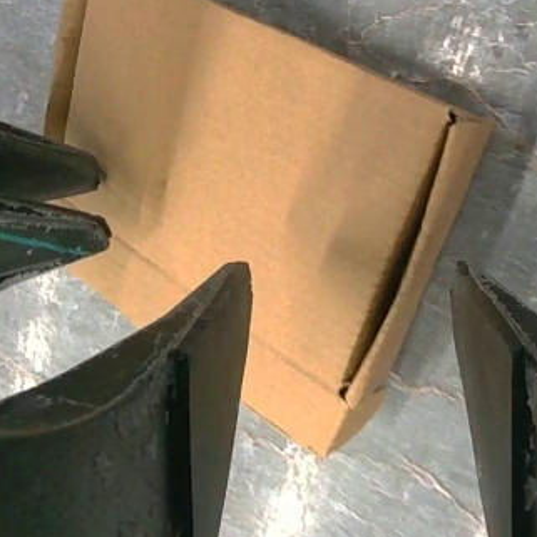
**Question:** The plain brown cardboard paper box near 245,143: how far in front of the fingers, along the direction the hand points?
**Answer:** Looks like 1.7 in.

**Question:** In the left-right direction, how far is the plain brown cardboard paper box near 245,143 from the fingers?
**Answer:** 1.1 in left.

